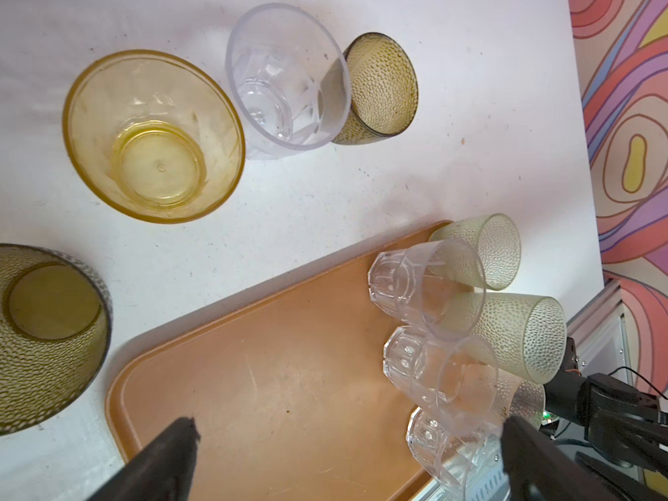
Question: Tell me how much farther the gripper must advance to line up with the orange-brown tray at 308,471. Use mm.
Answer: 133 millimeters

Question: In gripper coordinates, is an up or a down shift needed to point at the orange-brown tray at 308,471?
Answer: down

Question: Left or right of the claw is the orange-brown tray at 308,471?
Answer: left

